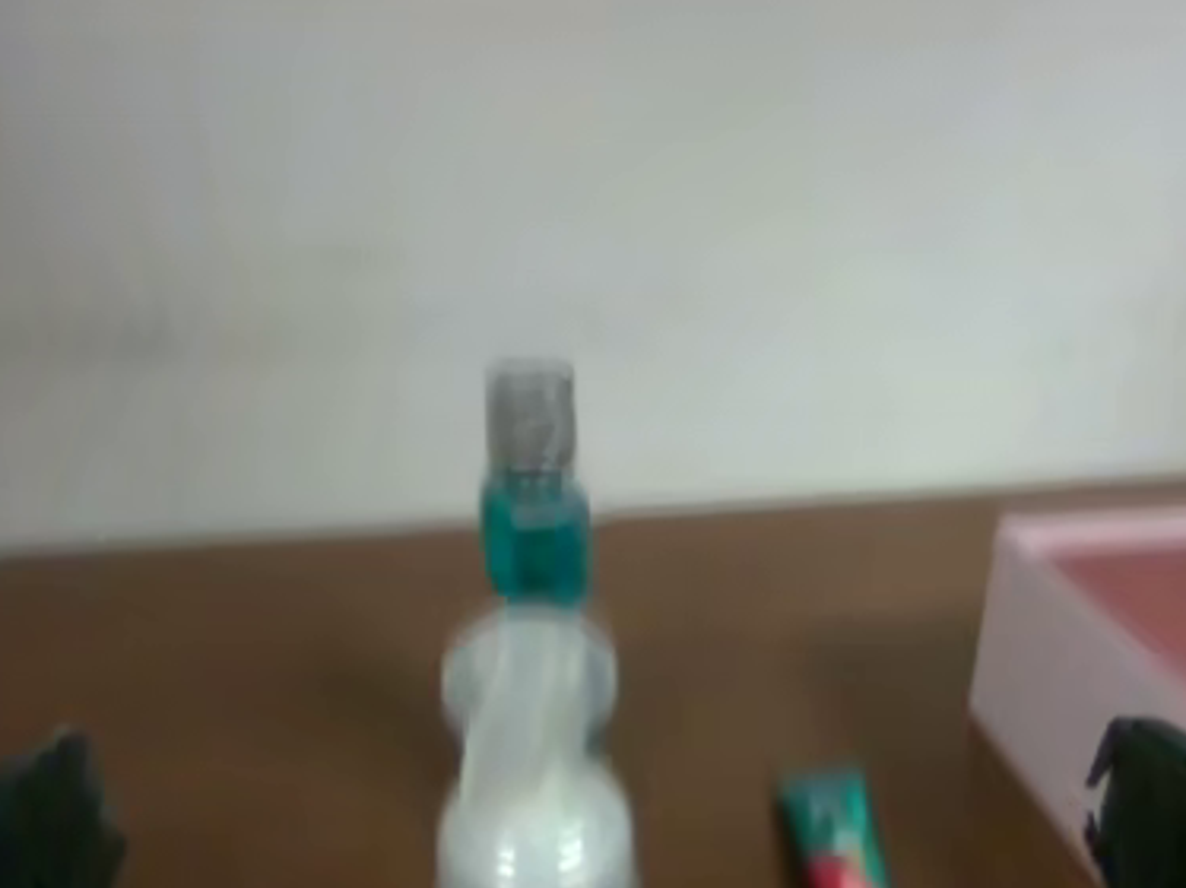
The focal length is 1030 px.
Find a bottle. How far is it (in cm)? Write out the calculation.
Position in the image: (531, 505)
Opposite edges: (486, 485), (578, 485)
Size in the image = 578 - 486 = 92 px
Actual size: about 3.2 cm
Distance = focal length * actual size / size in the image = 1030 * 3.2 / 92 = 35.8 cm
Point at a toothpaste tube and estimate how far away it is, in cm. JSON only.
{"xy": [826, 807], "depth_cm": 38.9}
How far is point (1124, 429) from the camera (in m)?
0.707
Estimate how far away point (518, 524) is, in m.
0.351
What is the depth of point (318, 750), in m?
0.437
